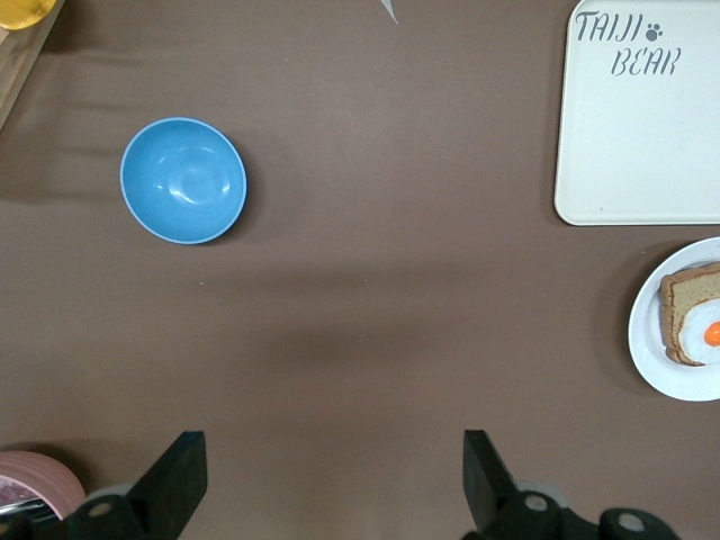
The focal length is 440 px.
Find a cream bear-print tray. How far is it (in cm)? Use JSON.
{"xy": [638, 149], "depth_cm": 53.2}
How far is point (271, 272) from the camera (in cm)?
54.5
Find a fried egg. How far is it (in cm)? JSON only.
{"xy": [701, 323], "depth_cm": 55.1}
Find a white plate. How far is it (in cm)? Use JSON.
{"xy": [689, 383], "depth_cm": 58.4}
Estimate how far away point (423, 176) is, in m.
0.528
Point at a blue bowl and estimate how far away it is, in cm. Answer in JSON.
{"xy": [183, 182], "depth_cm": 50.8}
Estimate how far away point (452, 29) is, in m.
0.495
